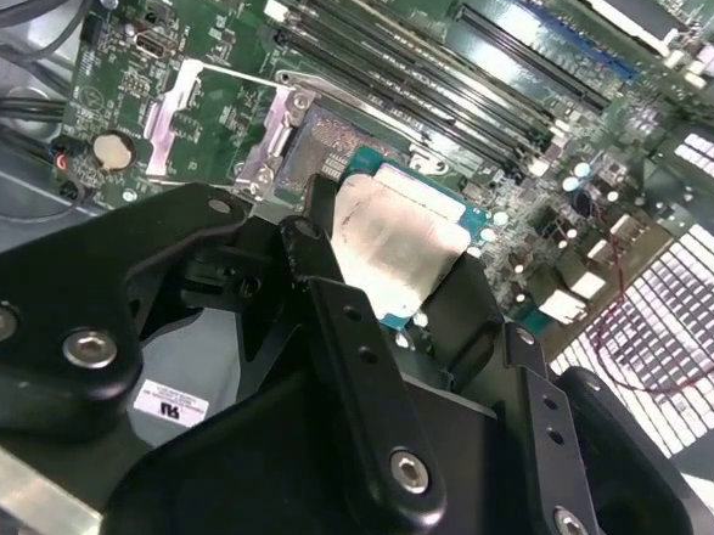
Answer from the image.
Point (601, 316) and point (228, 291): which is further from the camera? Point (601, 316).
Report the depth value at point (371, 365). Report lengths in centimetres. 7.9 centimetres.
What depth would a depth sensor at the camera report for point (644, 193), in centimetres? 26.8 centimetres.
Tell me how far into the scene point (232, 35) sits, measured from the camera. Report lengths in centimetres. 23.2 centimetres.
